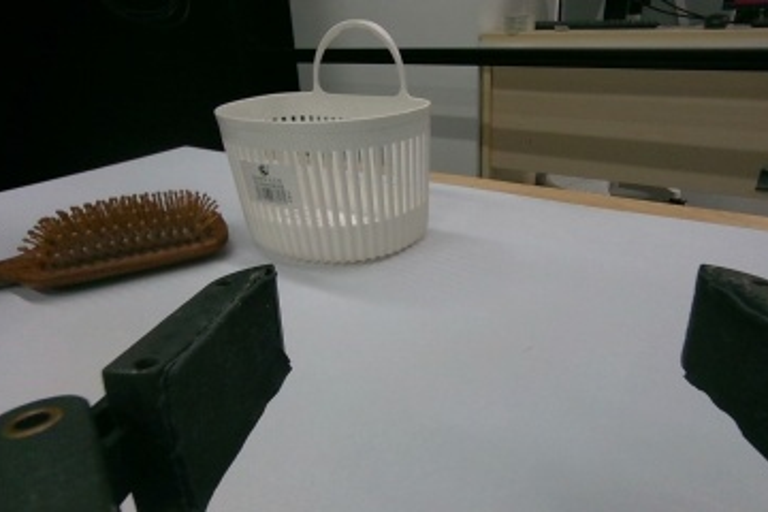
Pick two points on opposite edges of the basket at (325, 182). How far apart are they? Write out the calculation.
Physical span ≈ 14.4 cm
Edges: (232, 177), (429, 120)
Span in pixels = √((429 - 232)² + (177 - 120)²) = 205 px
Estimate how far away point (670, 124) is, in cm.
128.2
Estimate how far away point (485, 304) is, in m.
0.279
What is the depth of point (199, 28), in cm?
142.3
